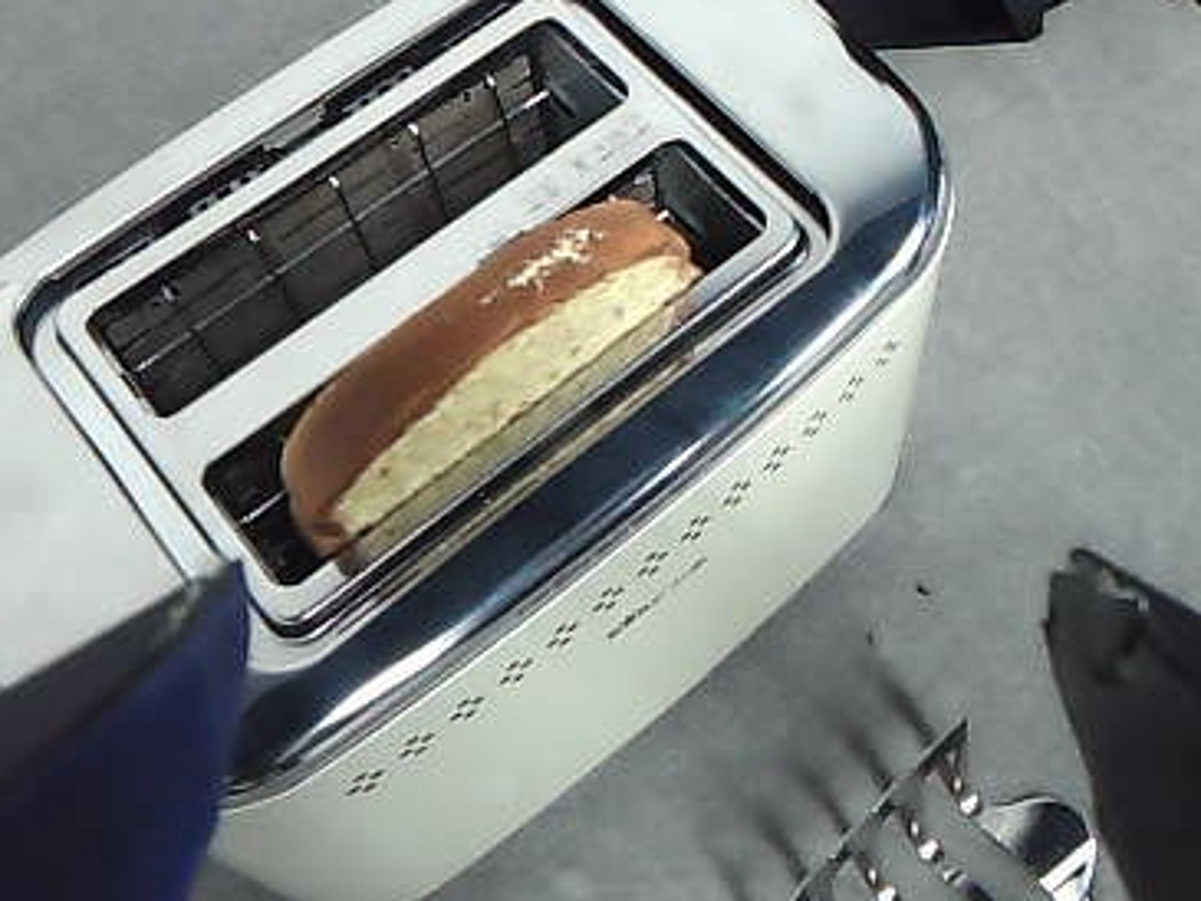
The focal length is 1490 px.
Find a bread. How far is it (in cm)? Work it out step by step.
Pixel: (449, 386)
Edges: (293, 510), (667, 225)
Span in pixels = √((667 - 293)² + (510 - 225)²) = 470 px
Real span ≈ 9.6 cm
Distance from the camera = focal length × real span / span in pixels = 1490 × 9.6 / 470 = 30.4 cm
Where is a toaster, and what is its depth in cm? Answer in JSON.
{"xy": [90, 409], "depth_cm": 34.4}
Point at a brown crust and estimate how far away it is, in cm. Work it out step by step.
Pixel: (544, 267)
Edges: (290, 502), (642, 205)
Span in pixels = √((642 - 290)² + (502 - 205)²) = 461 px
Real span ≈ 9.4 cm
Distance from the camera = focal length × real span / span in pixels = 1490 × 9.4 / 461 = 30.4 cm
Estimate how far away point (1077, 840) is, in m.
0.455
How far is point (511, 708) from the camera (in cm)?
35.8
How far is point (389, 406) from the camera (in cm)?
29.1
